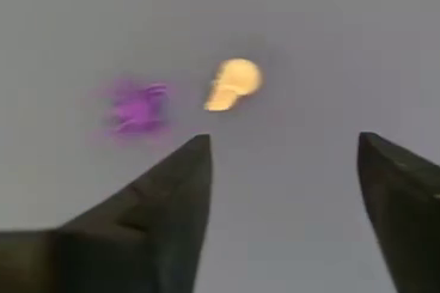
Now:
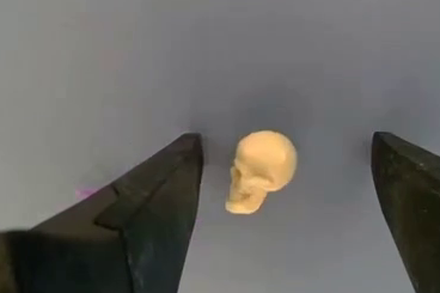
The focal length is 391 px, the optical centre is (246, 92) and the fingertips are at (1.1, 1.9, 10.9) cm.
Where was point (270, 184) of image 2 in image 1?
[241, 89]
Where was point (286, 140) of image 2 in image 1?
[255, 66]
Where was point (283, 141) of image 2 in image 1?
[253, 66]
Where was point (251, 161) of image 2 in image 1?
[227, 76]
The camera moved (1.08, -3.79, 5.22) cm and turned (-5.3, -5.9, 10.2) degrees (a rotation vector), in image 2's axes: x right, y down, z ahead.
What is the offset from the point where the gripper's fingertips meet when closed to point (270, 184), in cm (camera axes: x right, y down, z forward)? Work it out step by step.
Same point in image 1: (241, 89)
Lens distortion: small
Corrected for the turn = (241, 89) rotated by (5.3, 5.9, -10.2) degrees = (278, 50)
Disparity in y = 50 - 184 = -134 px
Pixels from centre = 50 - 92 = -42 px
Depth = (focal length * move down - pixels from centre * move ahead) / disparity = (391 * (-3.79) - (-42) * 5.22) / (-134) = (-1481.89 - (-219.24)) / (-134) = -1262.65 / (-134) = 9.4 cm
Right of the camera = (x - centre x) * depth / focal length = (270 - 246) * 9.4 / 391 = 0.6 cm
Down from the camera = (y - centre y) * depth / focal length = (184 - 92) * 9.4 / 391 = 2.2 cm
From the fingertips = (right, down, depth) - fingertips = (0.6, 2.2, 9.4) - (1.1, 1.9, 10.9) = (-0.5, 0.3, -1.5) cm
Is that point where the fingertips would close? yes
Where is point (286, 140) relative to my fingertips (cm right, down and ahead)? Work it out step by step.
Same point in image 1: (255, 66)
Lens distortion: small
Corrected for the turn = (255, 66) rotated by (5.3, 5.9, -10.2) degrees = (288, 24)
Disparity in y = 24 - 140 = -116 px
Pixels from centre = 24 - 92 = -68 px
Depth = (focal length * move down - pixels from centre * move ahead) / disparity = (391 * (-3.79) - (-68) * 5.22) / (-116) = (-1481.89 - (-354.96)) / (-116) = -1126.93 / (-116) = 9.7 cm
Right of the camera = (x - centre x) * depth / focal length = (286 - 246) * 9.7 / 391 = 1.0 cm
Down from the camera = (y - centre y) * depth / focal length = (140 - 92) * 9.7 / 391 = 1.2 cm
From the fingertips = (right, down, depth) - fingertips = (1.0, 1.2, 9.7) - (1.1, 1.9, 10.9) = (-0.1, -0.7, -1.2) cm
Is that point where the fingertips would close? maybe
